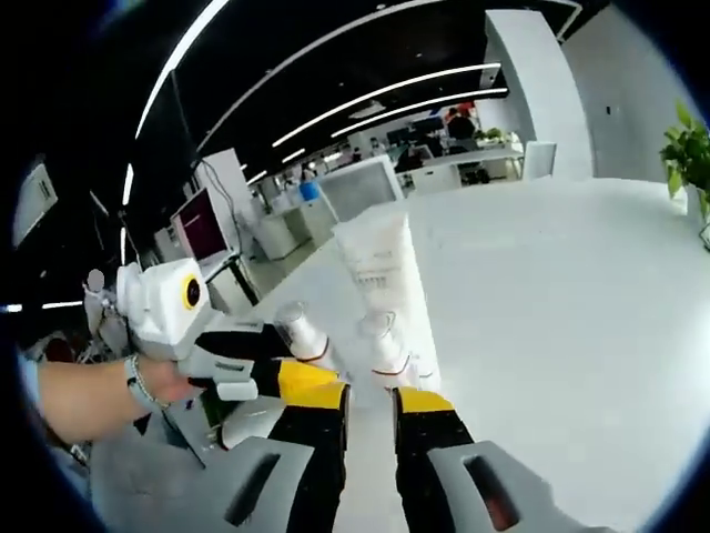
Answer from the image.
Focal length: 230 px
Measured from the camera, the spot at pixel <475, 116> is 373.2 centimetres away.
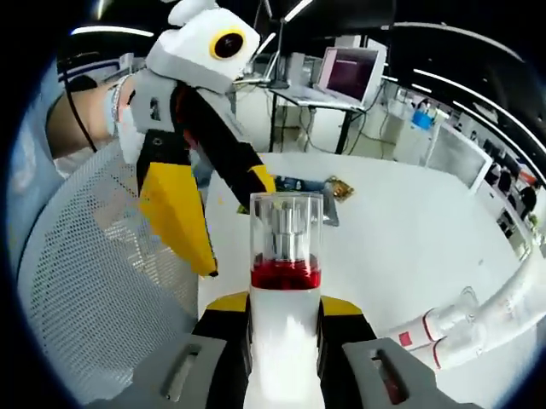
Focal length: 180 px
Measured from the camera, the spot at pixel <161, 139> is 6.3 centimetres away.
